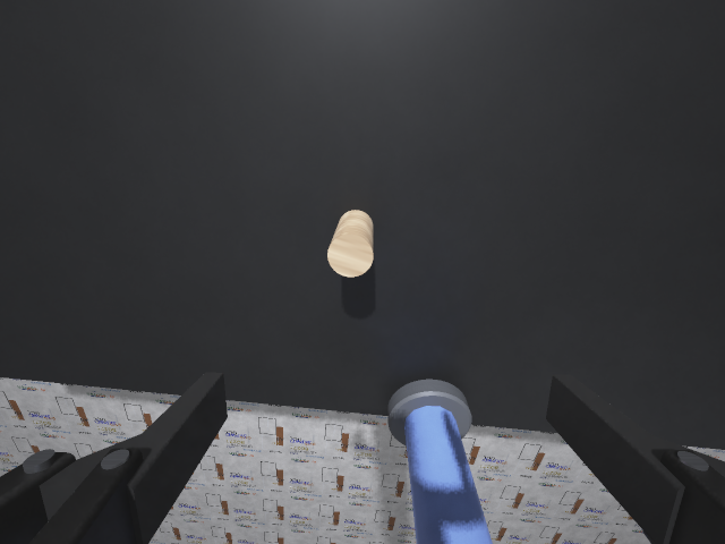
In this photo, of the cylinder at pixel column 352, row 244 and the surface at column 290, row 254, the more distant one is the surface at column 290, row 254.
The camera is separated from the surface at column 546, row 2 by 20 cm.
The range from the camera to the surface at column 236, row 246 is 28 cm.
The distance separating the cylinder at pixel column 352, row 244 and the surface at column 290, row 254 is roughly 10 cm.
